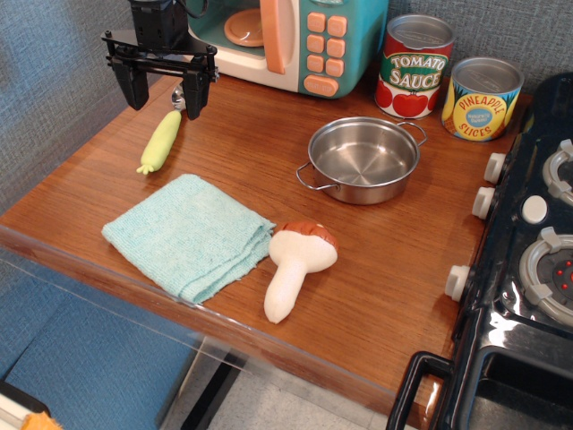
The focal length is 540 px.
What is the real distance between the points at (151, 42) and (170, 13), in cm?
2.8
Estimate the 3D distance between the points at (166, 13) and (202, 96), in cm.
8.6
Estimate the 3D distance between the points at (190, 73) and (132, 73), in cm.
6.0
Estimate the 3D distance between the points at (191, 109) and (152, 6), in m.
0.095
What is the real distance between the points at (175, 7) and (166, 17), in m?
0.017
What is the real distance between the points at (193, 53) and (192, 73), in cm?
1.6
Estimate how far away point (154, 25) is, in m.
0.438
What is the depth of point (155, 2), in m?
0.418
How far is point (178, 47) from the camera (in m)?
0.456
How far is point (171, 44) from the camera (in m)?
0.454
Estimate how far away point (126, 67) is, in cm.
47.0
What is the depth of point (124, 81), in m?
0.481
